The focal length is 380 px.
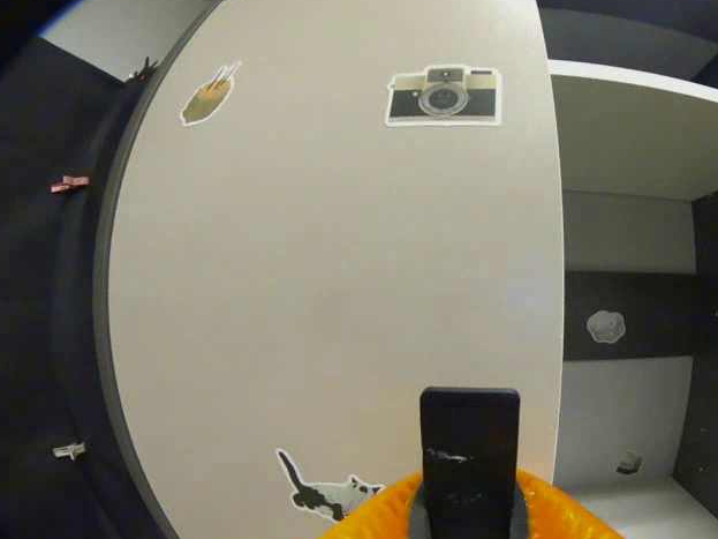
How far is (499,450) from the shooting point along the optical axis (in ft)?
0.299

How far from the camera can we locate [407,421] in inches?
5.34

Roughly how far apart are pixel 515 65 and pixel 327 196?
10.9 cm

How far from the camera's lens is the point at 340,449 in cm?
14.5

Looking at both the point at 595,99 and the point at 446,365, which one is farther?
the point at 595,99

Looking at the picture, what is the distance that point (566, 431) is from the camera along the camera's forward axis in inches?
14.67

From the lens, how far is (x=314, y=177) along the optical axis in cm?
15.8

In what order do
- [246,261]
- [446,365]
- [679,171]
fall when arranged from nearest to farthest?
[446,365] < [246,261] < [679,171]

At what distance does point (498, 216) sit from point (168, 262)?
0.550 ft

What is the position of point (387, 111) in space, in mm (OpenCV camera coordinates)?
(8, -80, 151)

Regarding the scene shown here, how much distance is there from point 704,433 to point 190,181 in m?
0.568

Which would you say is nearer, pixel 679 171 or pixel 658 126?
pixel 658 126

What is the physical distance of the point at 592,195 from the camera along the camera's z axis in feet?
1.258

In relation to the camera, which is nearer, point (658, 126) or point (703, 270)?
point (658, 126)

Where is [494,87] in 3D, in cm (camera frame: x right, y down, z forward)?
(5.2, -9.3, 13.7)

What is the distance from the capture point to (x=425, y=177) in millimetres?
142

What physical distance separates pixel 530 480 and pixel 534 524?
0.100 feet

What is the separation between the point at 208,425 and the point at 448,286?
0.149 meters

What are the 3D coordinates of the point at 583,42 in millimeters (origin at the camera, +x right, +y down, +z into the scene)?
(223, -316, 292)

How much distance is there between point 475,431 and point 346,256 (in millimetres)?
89

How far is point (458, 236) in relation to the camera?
0.444 ft

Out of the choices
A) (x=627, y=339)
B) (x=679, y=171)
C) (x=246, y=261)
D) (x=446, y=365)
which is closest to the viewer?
(x=446, y=365)

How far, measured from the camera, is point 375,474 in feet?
0.455
